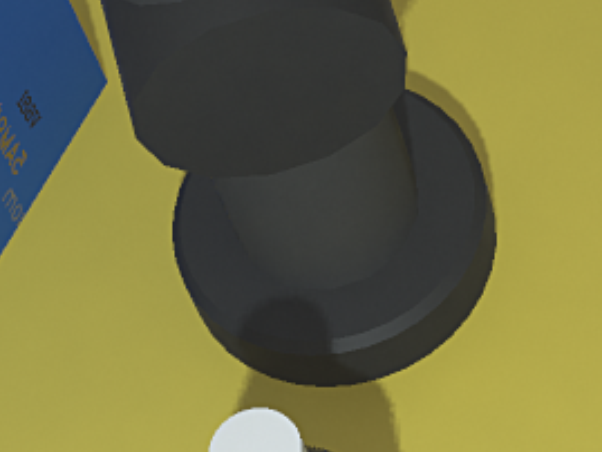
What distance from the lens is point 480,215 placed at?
1174 millimetres

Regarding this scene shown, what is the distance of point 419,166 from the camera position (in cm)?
118.8

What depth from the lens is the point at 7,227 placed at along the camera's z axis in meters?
1.244

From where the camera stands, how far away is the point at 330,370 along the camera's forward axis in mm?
1171
